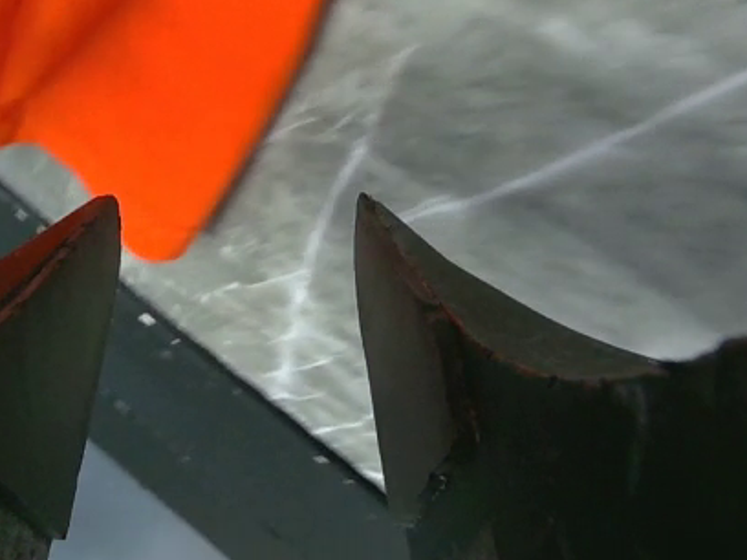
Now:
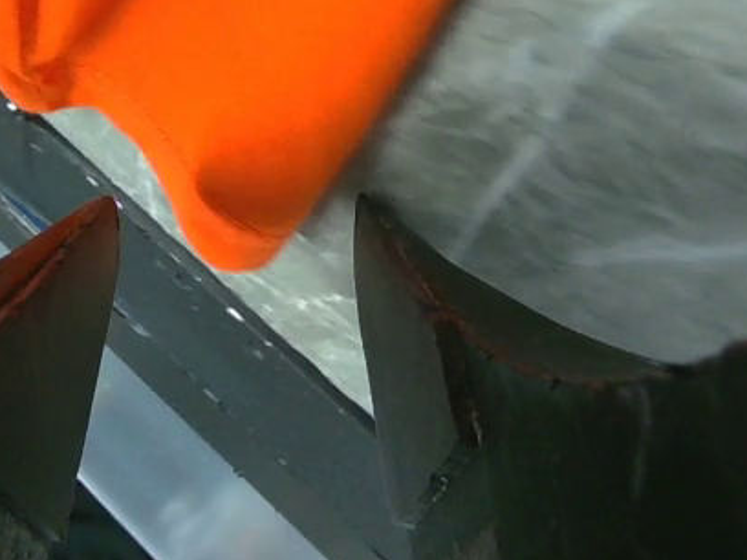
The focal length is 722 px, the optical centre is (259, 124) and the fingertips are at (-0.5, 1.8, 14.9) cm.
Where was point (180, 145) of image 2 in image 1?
[115, 163]
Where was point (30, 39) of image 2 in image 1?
out of view
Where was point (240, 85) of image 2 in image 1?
[165, 113]
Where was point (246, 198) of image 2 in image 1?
[168, 198]
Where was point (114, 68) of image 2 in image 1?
[62, 107]
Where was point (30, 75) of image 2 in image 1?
out of view
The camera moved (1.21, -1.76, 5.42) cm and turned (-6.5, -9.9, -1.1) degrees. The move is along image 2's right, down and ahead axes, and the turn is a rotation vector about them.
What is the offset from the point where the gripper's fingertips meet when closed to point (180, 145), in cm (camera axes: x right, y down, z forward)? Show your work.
Match in image 1: (115, 163)
Lens distortion: small
With the camera's turn undone = (115, 163) rotated by (6.5, 9.9, 1.1) degrees = (242, 79)
Parallax in y = 79 - 145 = -66 px
Pixels from centre = 79 - 124 = -45 px
Depth = (focal length × move down - pixels from centre × move ahead) / parallax = (722 × (-1.76) - (-45) × 5.42) / (-66) = (-1270.72 - (-243.9)) / (-66) = -1026.82 / (-66) = 15.6 cm
Right of the camera = (x - centre x) × depth / focal length = (180 - 259) × 15.6 / 722 = -1.7 cm
Down from the camera = (y - centre y) × depth / focal length = (145 - 124) × 15.6 / 722 = 0.5 cm
From the fingertips = (right, down, depth) - fingertips = (-1.7, 0.5, 15.6) - (-0.5, 1.8, 14.9) = (-1.2, -1.3, 0.7) cm
Between the fingers? maybe
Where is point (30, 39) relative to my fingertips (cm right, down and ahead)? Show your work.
Match in image 1: out of view, so can't triangulate
Depth by eye ≈ 16.3 cm
Right of the camera = (x - centre x) × depth / focal length = (30 - 259) × 16.3 / 722 = -5.2 cm
Down from the camera = (y - centre y) × depth / focal length = (39 - 124) × 16.3 / 722 = -1.9 cm
From the fingertips = (right, down, depth) - fingertips = (-5.2, -1.9, 16.3) - (-0.5, 1.8, 14.9) = (-4.7, -3.7, 1.4) cm
Between the fingers? no
